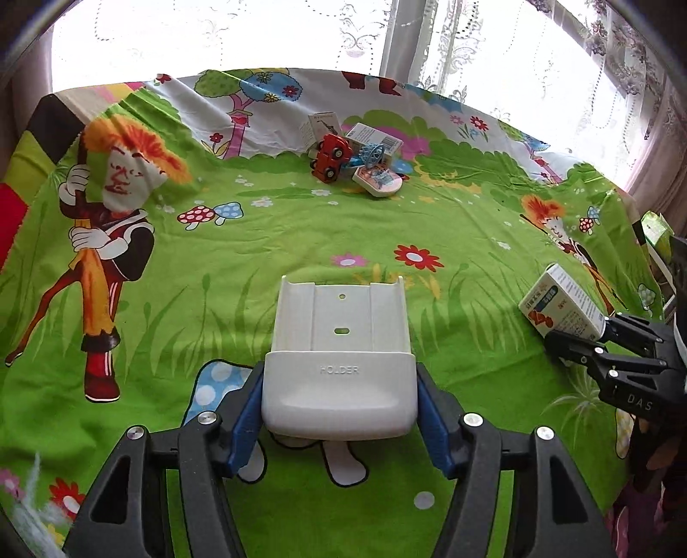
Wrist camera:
Q1. Who's farther from the camera here, the white holder located at column 339, row 365 or the point at column 558, row 274? Answer in a sentence.
A1. Seen from the camera, of the white holder located at column 339, row 365 and the point at column 558, row 274 the further one is the point at column 558, row 274.

Q2. distance from camera to the point at column 319, row 362? Answer in a sentence.
A2. The image puts the point at column 319, row 362 at a depth of 4.0 in.

Q3. Not the pixel distance, the real one: how far is the point at column 319, row 362 from the white holder located at column 339, row 365? Answer in a sentence.
A3. The estimated distance from the white holder located at column 339, row 365 to the point at column 319, row 362 is 0.3 in.

Q4. Need depth of the point at column 394, row 119 from the camera. Answer in a sentence.
A4. From the lens, the point at column 394, row 119 is about 14.1 in away.

Q5. is the point at column 506, row 326 closer than 4 in to the camera
Return a boolean.
A5. false

